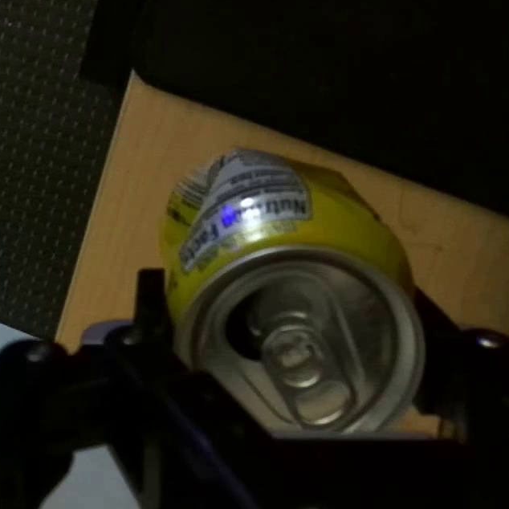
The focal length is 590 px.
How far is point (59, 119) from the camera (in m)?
1.014
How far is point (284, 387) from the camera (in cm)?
14.5
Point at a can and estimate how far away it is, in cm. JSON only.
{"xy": [291, 284], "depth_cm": 14.2}
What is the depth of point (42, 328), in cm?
107.6
